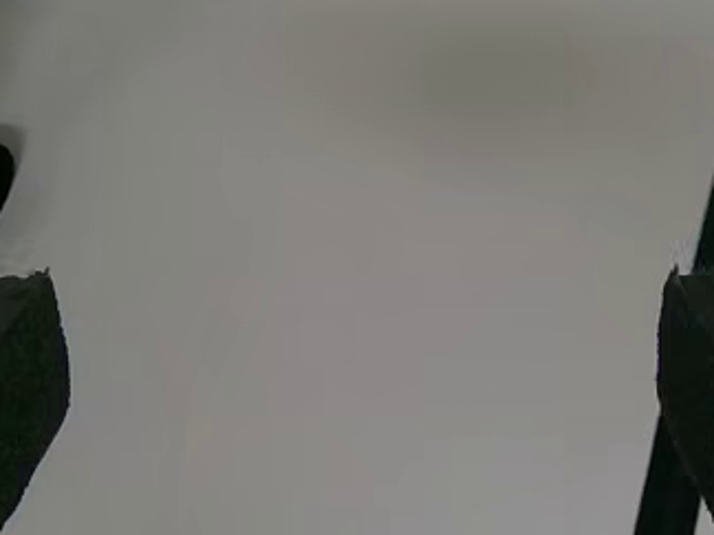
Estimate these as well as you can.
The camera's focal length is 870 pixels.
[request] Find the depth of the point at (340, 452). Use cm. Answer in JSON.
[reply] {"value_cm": 30.3}
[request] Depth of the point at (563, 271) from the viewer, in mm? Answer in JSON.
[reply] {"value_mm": 295}
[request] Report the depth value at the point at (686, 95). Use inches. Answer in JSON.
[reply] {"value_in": 11.6}
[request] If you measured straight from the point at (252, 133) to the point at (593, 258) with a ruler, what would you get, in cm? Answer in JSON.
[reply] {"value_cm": 13.8}
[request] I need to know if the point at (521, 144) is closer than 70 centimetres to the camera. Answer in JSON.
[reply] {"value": true}
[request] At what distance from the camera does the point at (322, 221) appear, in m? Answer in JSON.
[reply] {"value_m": 0.322}
